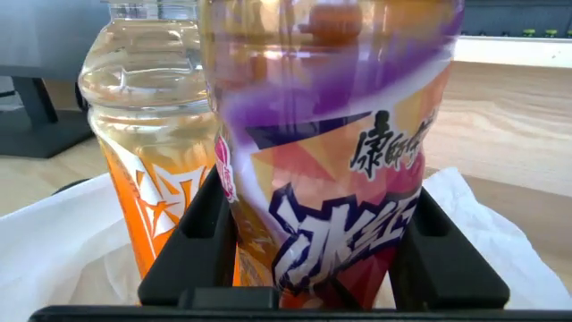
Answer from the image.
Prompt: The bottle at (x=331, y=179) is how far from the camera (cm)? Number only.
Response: 6.3

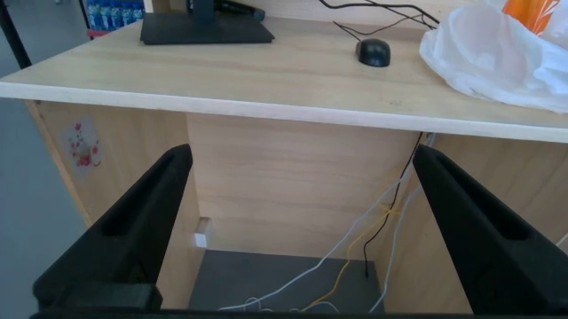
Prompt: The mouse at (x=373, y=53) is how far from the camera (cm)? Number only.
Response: 45.2

